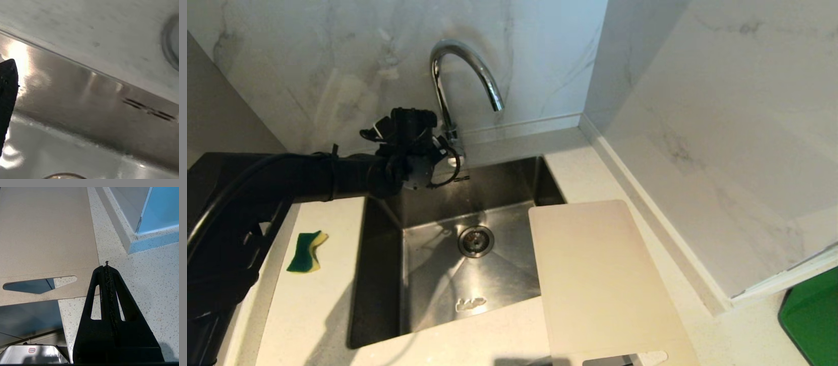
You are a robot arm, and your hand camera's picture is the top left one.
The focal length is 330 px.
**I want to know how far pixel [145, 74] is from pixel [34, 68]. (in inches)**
About 4.0 inches apart.

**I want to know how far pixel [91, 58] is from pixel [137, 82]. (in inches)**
About 1.8 inches apart.

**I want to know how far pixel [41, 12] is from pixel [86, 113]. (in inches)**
About 5.9 inches apart.

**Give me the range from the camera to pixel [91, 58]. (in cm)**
26.2 centimetres from the camera.

